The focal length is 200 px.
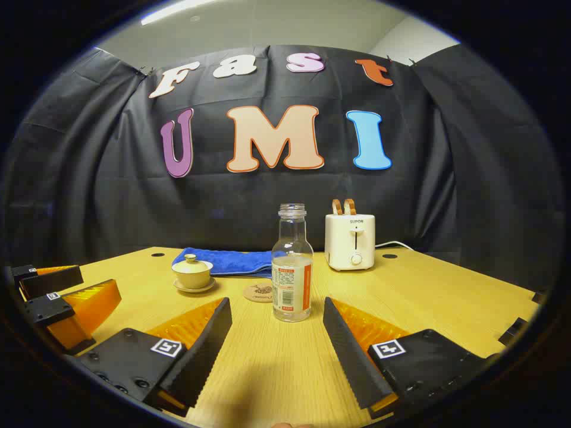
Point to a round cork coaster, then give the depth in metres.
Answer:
(259, 292), 0.338 metres

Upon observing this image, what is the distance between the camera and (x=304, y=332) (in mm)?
206

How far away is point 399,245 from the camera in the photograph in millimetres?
657

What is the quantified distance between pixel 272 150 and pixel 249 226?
32.7cm

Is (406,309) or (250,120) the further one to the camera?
(250,120)

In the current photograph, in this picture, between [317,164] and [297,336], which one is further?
[317,164]

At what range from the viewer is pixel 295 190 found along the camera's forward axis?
0.667 m

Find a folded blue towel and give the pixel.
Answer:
[229,262]

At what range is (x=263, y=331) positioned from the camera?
209 millimetres

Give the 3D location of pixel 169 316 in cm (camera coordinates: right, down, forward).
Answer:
(-18.5, 18.5, 21.9)

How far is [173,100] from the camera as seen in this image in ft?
2.147

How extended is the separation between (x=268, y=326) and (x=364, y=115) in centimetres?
81.8

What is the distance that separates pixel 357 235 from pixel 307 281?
0.851ft

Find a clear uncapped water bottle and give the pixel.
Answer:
[292,266]

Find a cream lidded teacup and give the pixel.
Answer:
[191, 271]

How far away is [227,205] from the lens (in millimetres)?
689

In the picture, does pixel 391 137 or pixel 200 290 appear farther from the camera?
pixel 391 137

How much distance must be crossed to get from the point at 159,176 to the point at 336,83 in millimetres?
894

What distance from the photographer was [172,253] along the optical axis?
24.54 inches

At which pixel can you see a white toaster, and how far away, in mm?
(350, 241), 449 mm

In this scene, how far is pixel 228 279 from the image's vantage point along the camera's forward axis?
0.412 m

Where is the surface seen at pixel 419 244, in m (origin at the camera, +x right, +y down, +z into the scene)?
(0.551, 0.136, 0.636)
